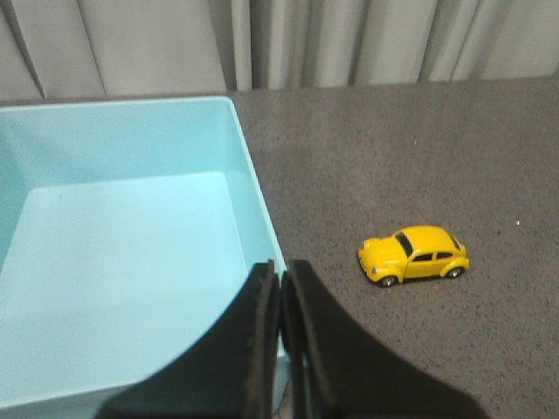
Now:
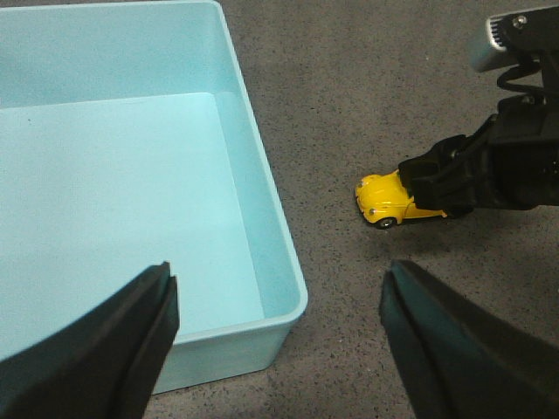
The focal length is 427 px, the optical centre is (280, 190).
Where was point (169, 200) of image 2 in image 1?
[181, 263]
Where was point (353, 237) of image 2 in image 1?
[352, 296]
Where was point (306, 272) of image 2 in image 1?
hidden
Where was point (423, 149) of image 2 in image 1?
[415, 218]
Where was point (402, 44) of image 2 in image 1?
[391, 130]
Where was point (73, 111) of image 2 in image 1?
[100, 189]
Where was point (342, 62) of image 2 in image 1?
[339, 146]
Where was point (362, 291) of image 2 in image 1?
hidden
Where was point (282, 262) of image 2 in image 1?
hidden
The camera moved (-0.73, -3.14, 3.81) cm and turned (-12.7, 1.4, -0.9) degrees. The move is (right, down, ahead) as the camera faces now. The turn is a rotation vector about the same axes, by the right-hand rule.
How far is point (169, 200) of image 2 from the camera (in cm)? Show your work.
In image 1: (181, 263)
Lens distortion: small
Without the rotation = (181, 263) rotated by (12.7, -1.4, 0.9) degrees = (171, 166)
Disparity in y = 166 - 200 = -34 px
Pixels from centre = 166 - 190 = -24 px
Depth = (focal length · move down - pixels from centre · move ahead) / disparity = (427 · (-3.14) - (-24) · 3.81) / (-34) = (-1340.78 - (-91.44)) / (-34) = -1249.34 / (-34) = 36.7 cm
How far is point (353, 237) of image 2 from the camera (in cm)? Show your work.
In image 1: (352, 296)
Lens distortion: small
Without the rotation = (352, 296) rotated by (12.7, -1.4, 0.9) degrees = (338, 200)
Disparity in y = 200 - 237 = -37 px
Pixels from centre = 200 - 190 = 10 px
Depth = (focal length · move down - pixels from centre · move ahead) / disparity = (427 · (-3.14) - 10 · 3.81) / (-37) = (-1340.78 - 38.1) / (-37) = -1378.88 / (-37) = 37.3 cm
